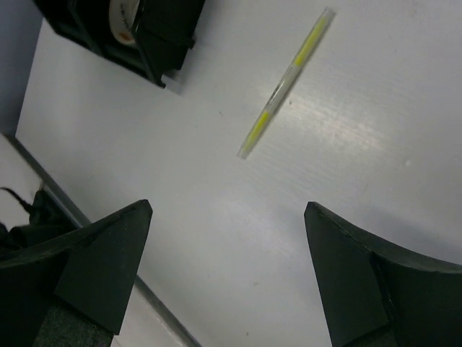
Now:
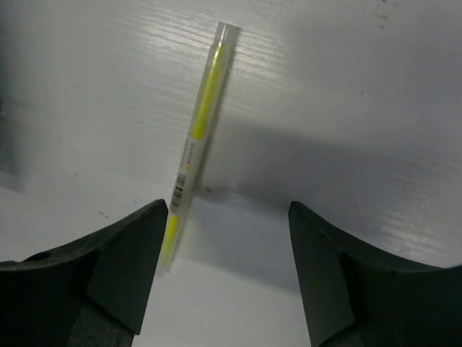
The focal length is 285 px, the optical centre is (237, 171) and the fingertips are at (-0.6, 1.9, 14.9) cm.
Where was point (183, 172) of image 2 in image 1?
[281, 82]
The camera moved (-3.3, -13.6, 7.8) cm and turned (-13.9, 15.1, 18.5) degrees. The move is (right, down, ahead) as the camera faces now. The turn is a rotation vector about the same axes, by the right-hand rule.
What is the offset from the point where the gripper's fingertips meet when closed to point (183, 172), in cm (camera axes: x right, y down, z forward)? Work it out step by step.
Same point in image 1: (281, 82)
Lens distortion: small
Without the rotation = (281, 82) rotated by (13.9, -15.1, -18.5) degrees = (160, 0)
Shift in y = 0 - 172 = -172 px
Pixels from centre = 0 - 171 = -171 px
Depth = (focal length × move down - pixels from centre × move ahead) / shift = (285 × (-13.6) - (-171) × 7.8) / (-172) = (-3876 - (-1333.8)) / (-172) = -2542.2 / (-172) = 14.8 cm
Right of the camera = (x - centre x) × depth / focal length = (183 - 237) × 14.8 / 285 = -2.8 cm
Down from the camera = (y - centre y) × depth / focal length = (172 - 171) × 14.8 / 285 = 0.1 cm
Offset = (right, down, depth) - fingertips = (-2.8, 0.1, 14.8) - (-0.6, 1.9, 14.9) = (-2.2, -1.8, -0.1) cm
Would closing now pinch that exact spot? maybe
